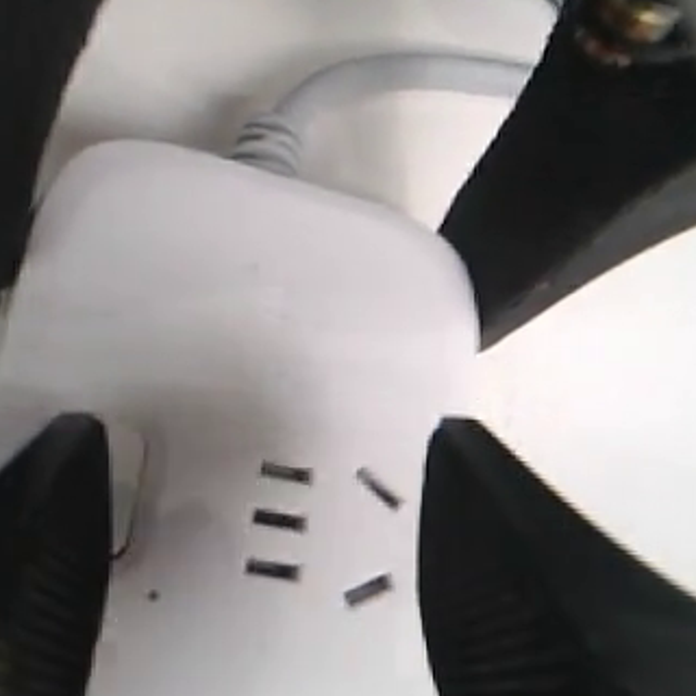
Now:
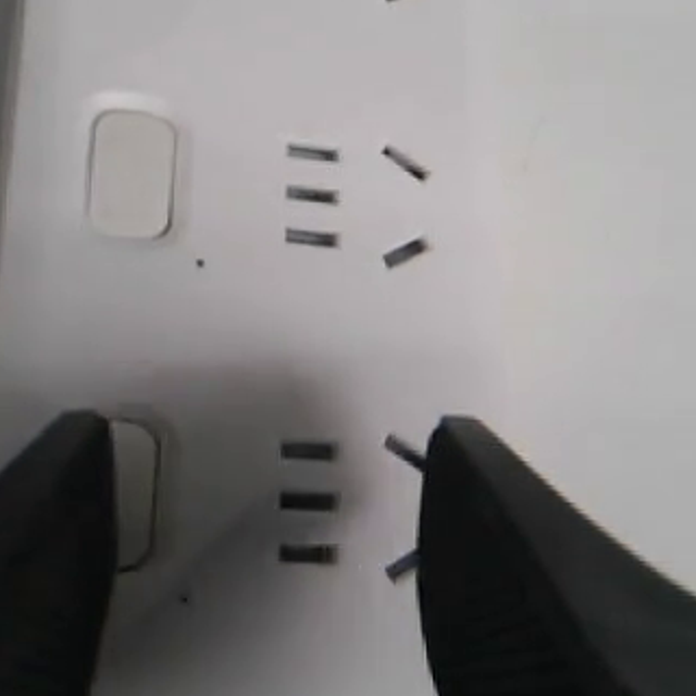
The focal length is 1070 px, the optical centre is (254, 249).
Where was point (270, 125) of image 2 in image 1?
out of view
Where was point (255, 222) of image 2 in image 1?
out of view
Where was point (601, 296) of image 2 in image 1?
out of view
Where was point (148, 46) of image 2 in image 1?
hidden
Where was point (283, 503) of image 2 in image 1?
moved
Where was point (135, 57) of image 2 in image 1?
out of view
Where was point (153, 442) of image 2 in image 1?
moved
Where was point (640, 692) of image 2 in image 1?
on the gripper
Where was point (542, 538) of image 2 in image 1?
on the gripper
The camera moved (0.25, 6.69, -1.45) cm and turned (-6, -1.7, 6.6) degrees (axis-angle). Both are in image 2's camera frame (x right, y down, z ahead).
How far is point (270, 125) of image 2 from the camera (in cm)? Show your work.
In image 1: out of view, so can't triangulate
Depth ≈ 14.9 cm
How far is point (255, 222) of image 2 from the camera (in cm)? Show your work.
In image 1: out of view, so can't triangulate
Depth ≈ 14.5 cm
